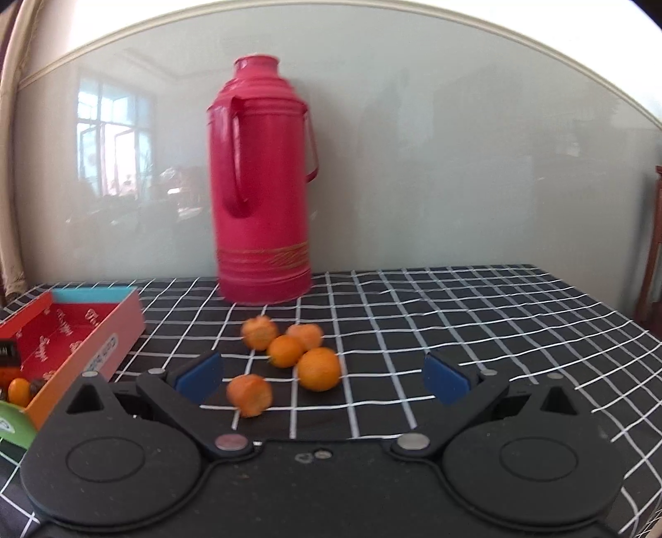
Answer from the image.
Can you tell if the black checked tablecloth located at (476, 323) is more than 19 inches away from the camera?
no
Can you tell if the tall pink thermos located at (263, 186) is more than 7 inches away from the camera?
yes
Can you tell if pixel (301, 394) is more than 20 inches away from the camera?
no
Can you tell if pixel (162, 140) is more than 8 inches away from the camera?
yes
